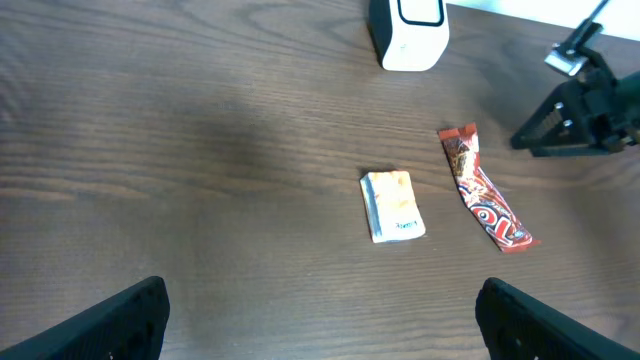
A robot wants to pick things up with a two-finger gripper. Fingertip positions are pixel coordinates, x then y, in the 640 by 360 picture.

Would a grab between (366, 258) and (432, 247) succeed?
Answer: No

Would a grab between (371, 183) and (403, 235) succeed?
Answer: No

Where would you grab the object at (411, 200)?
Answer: [[355, 219], [419, 208]]

